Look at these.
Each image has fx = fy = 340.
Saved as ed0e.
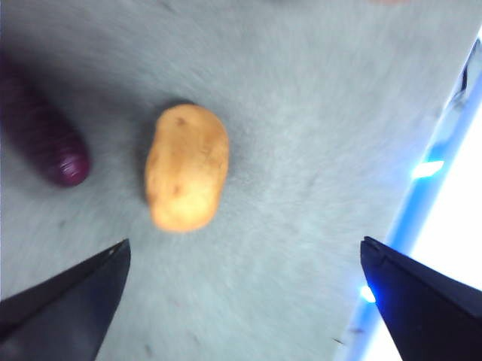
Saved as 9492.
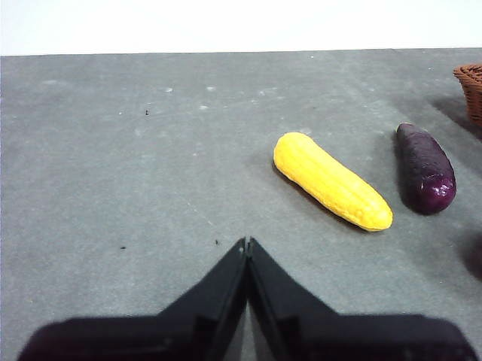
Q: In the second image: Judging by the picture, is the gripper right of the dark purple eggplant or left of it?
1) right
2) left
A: 2
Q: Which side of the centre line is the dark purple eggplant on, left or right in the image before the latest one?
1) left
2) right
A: 1
